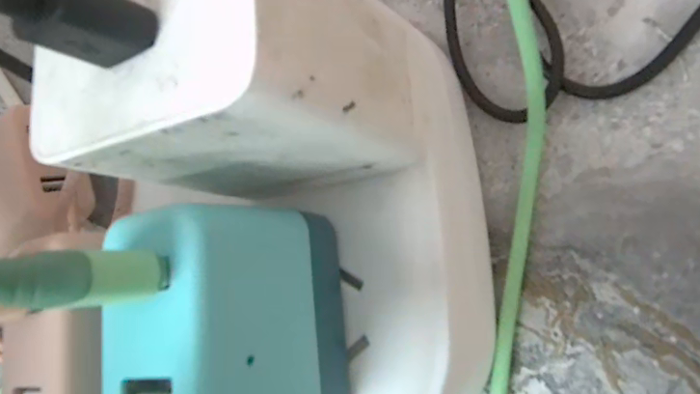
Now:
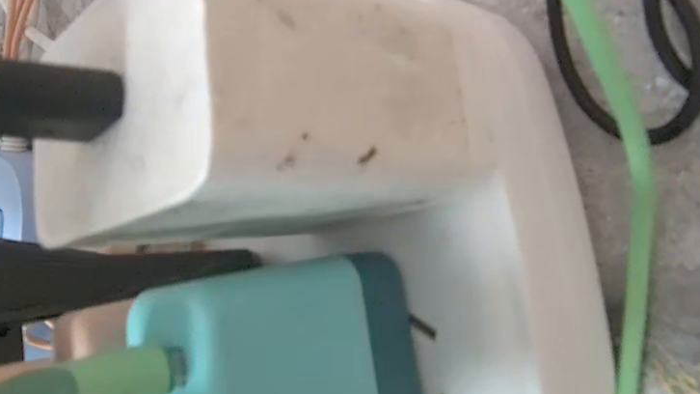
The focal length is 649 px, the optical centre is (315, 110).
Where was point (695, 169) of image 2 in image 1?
[554, 122]
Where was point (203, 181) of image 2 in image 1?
moved
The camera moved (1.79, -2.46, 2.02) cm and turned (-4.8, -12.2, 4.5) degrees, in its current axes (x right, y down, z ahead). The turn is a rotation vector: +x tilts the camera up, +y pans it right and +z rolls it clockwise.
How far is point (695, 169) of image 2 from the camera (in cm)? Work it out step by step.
Same point in image 1: (554, 122)
Lens distortion: small
Corrected for the turn = (554, 122) rotated by (4.8, 12.2, -4.5) degrees = (726, 39)
Disparity in y = 39 - 169 = -130 px
Pixels from centre = 39 - 110 = -71 px
Depth = (focal length · move down - pixels from centre · move ahead) / disparity = (649 · (-2.46) - (-71) · 2.02) / (-130) = (-1596.54 - (-143.42)) / (-130) = -1453.12 / (-130) = 11.2 cm
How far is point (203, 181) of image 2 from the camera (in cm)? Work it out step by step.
Same point in image 1: it moved, so can't triangulate
Depth ≈ 7.7 cm
